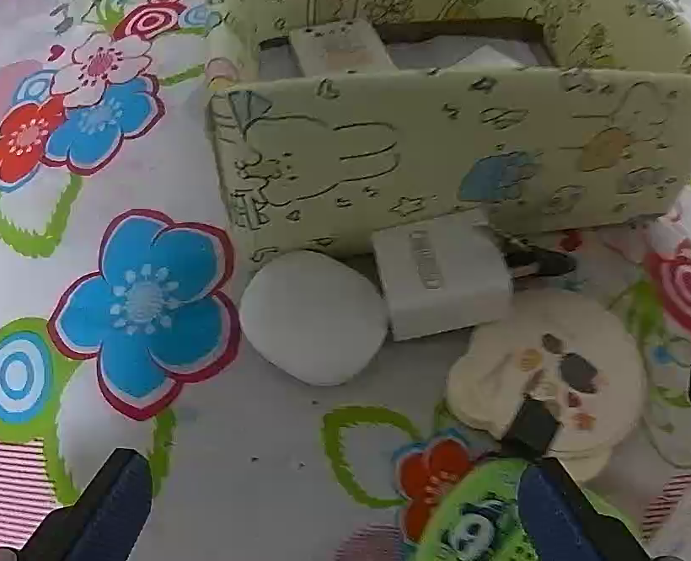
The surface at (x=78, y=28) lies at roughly 308 mm from the camera.
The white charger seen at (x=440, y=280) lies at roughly 183 mm from the camera.
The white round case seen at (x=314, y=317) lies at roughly 188 mm from the camera.
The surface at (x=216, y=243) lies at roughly 220 mm from the camera.
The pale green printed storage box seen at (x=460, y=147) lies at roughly 160 mm from the camera.
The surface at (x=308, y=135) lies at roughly 146 mm from the camera.
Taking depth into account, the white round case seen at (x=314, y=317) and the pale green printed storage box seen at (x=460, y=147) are 79 mm apart.
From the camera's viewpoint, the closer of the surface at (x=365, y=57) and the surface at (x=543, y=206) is the surface at (x=543, y=206).
